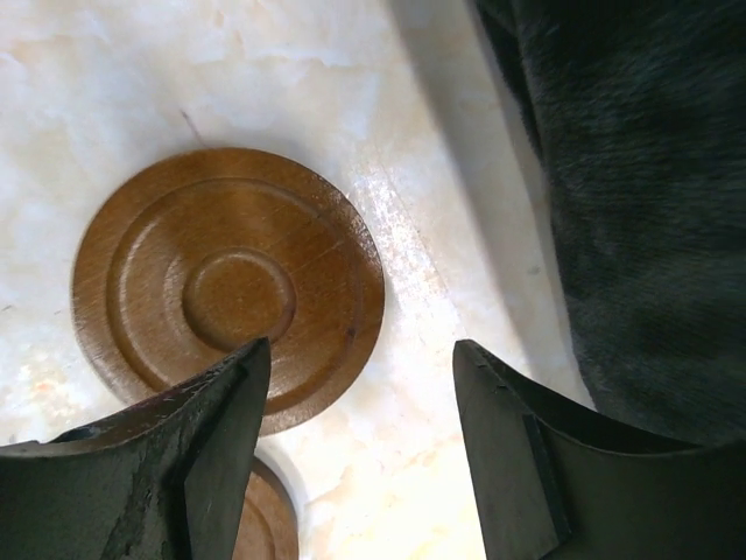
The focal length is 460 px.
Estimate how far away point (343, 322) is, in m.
0.177
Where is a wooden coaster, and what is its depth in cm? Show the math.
Location: (226, 247)
Edge pixels: (80, 250), (380, 321)
Size in pixels = √((380 - 80)² + (321 - 250)²) = 308 px
True size ≈ 10.7 cm
Depth = focal length · true size / size in pixels = 460 · 10.7 / 308 = 16.0 cm
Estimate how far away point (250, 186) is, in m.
0.158
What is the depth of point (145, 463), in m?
0.064
